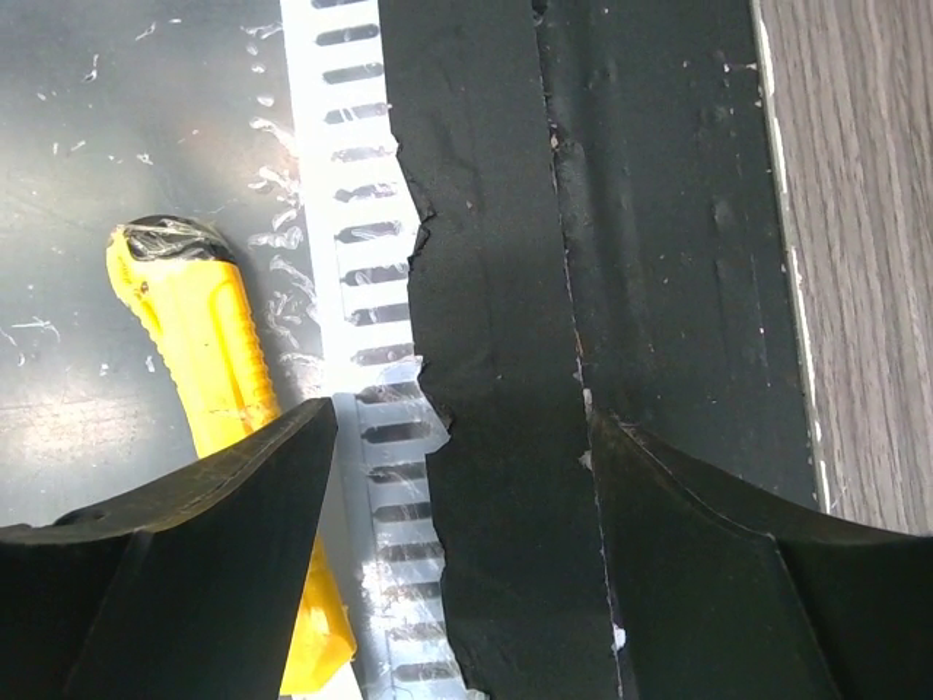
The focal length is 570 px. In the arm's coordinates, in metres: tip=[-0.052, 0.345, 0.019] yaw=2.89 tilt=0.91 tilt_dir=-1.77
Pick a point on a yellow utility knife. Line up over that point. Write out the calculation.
Yellow utility knife: at (172, 270)
Going straight down, the gripper lands at: (459, 416)
Offset right in the image: about -0.073 m
Offset up in the image: about 0.037 m
Image right, in the arm's axes = (cos(yaw), sin(yaw)) = (cos(2.89), sin(2.89)) = (-0.969, 0.249)
Image up, in the arm's axes = (-sin(yaw), cos(yaw)) = (-0.249, -0.969)
Move = offset right * image right + offset up * image up = -0.073 * (-0.969, 0.249) + 0.037 * (-0.249, -0.969) = (0.062, -0.054) m
Target = tip + move = (-0.052, 0.345) + (0.062, -0.054) = (0.010, 0.291) m
Distance to move = sqrt(0.062^2 + (-0.054)^2) = 0.082 m
Lined up already (within 0.02 m)? 0.082 >= 0.02, so no
